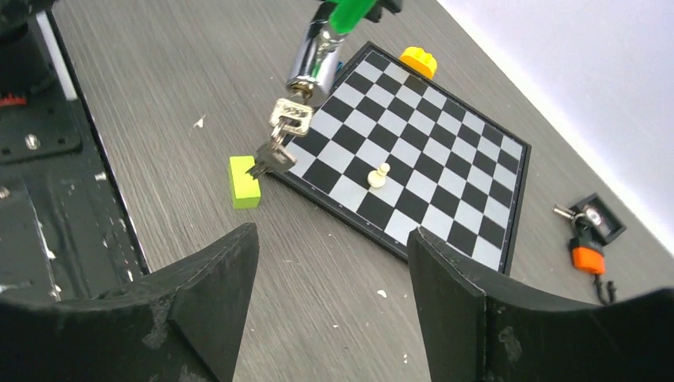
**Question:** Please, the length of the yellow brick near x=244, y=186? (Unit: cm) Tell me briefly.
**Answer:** around 5.5 centimetres

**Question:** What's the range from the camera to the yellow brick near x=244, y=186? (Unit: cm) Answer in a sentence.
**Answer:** The depth is 34.6 centimetres.

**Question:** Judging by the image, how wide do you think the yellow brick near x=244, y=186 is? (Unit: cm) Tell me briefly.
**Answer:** Roughly 2.8 centimetres.

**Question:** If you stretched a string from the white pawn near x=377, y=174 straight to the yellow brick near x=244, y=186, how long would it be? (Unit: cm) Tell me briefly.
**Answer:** Around 15.0 centimetres, point to point.

